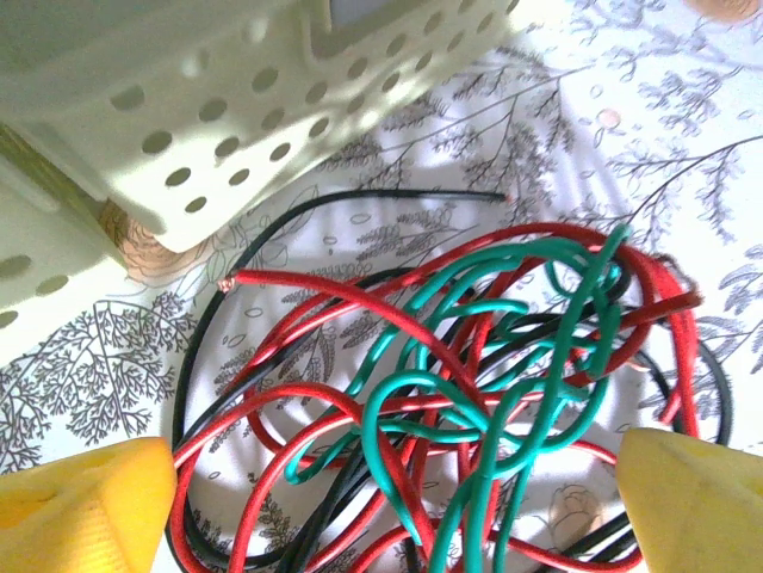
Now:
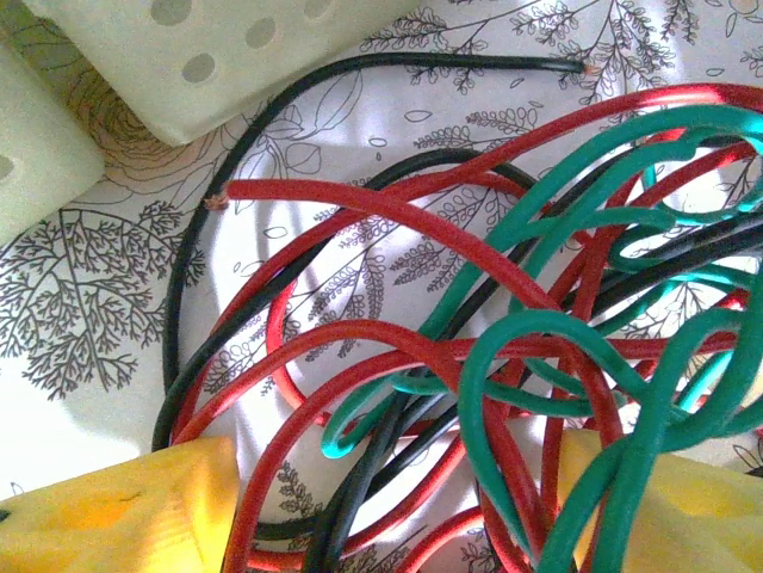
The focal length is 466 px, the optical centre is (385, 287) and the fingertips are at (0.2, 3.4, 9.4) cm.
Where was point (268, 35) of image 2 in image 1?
[244, 177]
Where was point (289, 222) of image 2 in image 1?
[264, 304]
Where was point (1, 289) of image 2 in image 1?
[51, 363]
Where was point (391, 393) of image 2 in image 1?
[345, 435]
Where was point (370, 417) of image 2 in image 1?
[327, 454]
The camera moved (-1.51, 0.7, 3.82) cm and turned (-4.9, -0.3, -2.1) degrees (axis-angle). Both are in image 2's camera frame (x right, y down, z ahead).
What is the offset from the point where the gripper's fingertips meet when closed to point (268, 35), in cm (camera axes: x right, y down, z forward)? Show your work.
Match in image 1: (244, 177)
Lens distortion: small
Without the rotation = (244, 177) rotated by (4.9, 0.3, 2.1) degrees = (248, 129)
Shift in y = 129 - 35 = 94 px
Pixels from centre = 129 - 287 = -158 px
Depth = (focal length · move down - pixels from centre · move ahead) / shift = (466 · 0.7 - (-158) · 3.82) / 94 = (326.2 - (-603.56)) / 94 = 929.76 / 94 = 9.9 cm
Right of the camera = (x - centre x) · depth / focal length = (268 - 385) · 9.9 / 466 = -2.5 cm
Down from the camera = (y - centre y) · depth / focal length = (35 - 287) · 9.9 / 466 = -5.4 cm
From the fingertips = (right, down, depth) - fingertips = (-2.5, -5.4, 9.9) - (0.2, 3.4, 9.4) = (-2.7, -8.8, 0.5) cm
Between the fingers? no
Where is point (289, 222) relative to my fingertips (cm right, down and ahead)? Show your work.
Match in image 1: (264, 304)
Lens distortion: small
Without the rotation = (264, 304) rotated by (4.9, 0.3, 2.1) degrees = (267, 260)
Shift in y = 260 - 222 = 38 px
Pixels from centre = 260 - 287 = -27 px
Depth = (focal length · move down - pixels from centre · move ahead) / shift = (466 · 0.7 - (-27) · 3.82) / 38 = (326.2 - (-103.14)) / 38 = 429.34 / 38 = 11.3 cm
Right of the camera = (x - centre x) · depth / focal length = (289 - 385) · 11.3 / 466 = -2.3 cm
Down from the camera = (y - centre y) · depth / focal length = (222 - 287) · 11.3 / 466 = -1.6 cm
From the fingertips = (right, down, depth) - fingertips = (-2.3, -1.6, 11.3) - (0.2, 3.4, 9.4) = (-2.5, -5.0, 1.9) cm
Between the fingers? no
